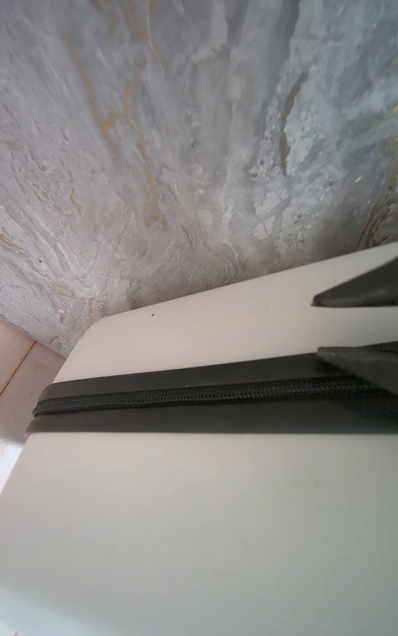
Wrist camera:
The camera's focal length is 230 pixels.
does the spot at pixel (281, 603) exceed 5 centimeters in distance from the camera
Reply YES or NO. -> YES
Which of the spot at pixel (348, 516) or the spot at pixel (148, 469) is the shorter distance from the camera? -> the spot at pixel (348, 516)
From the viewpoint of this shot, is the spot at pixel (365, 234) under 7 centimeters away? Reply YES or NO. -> NO
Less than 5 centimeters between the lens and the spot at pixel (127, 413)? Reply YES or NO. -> NO
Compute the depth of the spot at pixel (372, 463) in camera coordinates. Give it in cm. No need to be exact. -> approximately 7 centimeters
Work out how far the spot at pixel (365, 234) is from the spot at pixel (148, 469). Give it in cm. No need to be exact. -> approximately 19 centimeters
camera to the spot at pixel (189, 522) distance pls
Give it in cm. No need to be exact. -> approximately 8 centimeters
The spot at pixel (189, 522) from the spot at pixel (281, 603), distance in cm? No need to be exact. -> approximately 3 centimeters
